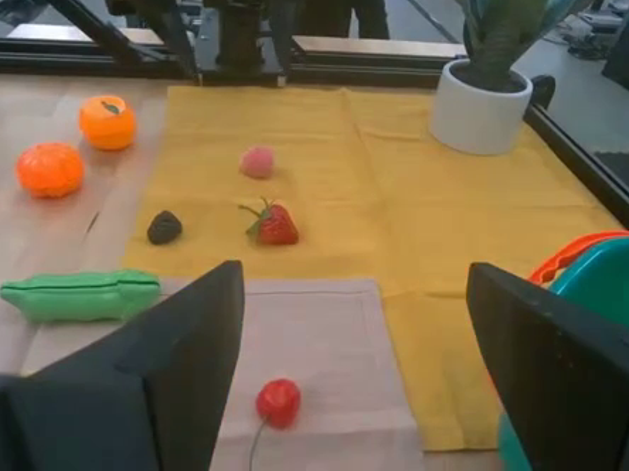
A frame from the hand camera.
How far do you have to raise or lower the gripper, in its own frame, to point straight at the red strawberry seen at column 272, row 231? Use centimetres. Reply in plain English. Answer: For the arm to point straight at the red strawberry seen at column 272, row 231, its up/down shift in gripper coordinates is 8.4 cm down.
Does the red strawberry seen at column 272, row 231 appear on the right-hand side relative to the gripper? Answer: No.
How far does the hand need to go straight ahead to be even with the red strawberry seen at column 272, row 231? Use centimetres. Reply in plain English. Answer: In the pointing direction, the distance still to close between the jaws and the red strawberry seen at column 272, row 231 is 24.3 cm.
